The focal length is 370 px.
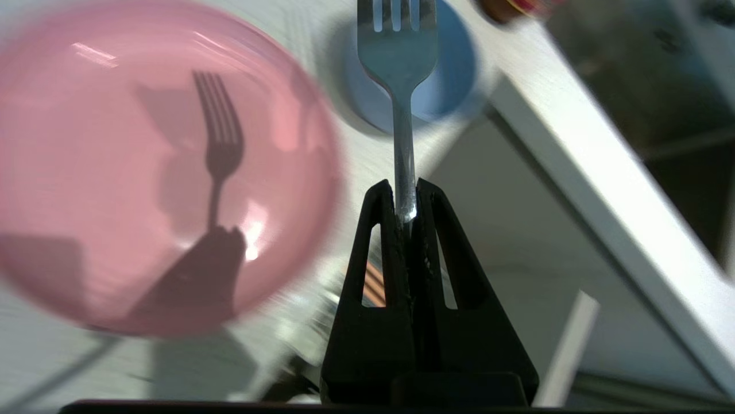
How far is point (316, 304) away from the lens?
264mm

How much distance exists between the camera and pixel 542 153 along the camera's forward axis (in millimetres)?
450

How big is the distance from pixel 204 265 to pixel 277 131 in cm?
10.3

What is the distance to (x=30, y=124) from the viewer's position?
20.2 centimetres

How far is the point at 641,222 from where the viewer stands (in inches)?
18.41

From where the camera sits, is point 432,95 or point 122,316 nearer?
point 122,316

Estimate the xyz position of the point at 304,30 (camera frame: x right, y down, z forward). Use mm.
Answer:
(-51, -152, 308)

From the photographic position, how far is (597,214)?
1.537 feet

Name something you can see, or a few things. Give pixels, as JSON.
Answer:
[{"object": "silver fork", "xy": [397, 54]}]

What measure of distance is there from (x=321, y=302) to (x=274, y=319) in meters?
0.035

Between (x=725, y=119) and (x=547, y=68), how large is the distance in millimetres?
535

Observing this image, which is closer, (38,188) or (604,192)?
(38,188)

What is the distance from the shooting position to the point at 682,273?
19.35 inches

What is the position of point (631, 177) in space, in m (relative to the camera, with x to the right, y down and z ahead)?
(0.344, -0.046, 0.476)

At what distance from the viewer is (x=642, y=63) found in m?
0.705

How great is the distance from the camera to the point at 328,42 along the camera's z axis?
12.40 inches

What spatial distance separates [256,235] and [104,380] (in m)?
0.113

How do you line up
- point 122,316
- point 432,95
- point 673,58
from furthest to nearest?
point 673,58
point 432,95
point 122,316
